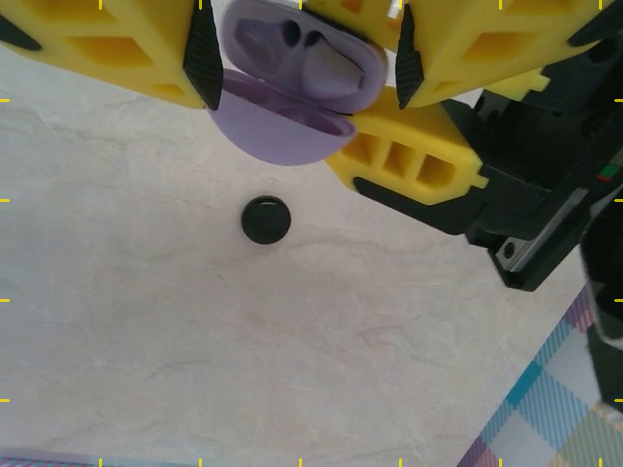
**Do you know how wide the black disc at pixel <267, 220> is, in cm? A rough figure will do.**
5

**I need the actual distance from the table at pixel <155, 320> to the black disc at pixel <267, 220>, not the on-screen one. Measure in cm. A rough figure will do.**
16

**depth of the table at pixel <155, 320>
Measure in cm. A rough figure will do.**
39

